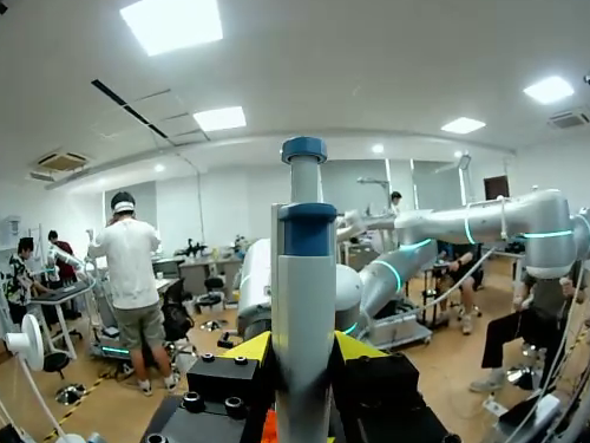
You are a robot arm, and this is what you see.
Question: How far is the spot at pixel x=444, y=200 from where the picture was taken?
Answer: 5.57m.

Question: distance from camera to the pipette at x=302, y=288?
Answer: 0.09m.

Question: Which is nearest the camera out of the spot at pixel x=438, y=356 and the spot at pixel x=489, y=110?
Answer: The spot at pixel x=438, y=356.

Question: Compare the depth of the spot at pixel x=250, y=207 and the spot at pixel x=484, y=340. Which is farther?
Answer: The spot at pixel x=250, y=207.

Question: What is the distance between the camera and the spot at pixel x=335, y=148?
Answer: 4.50m.

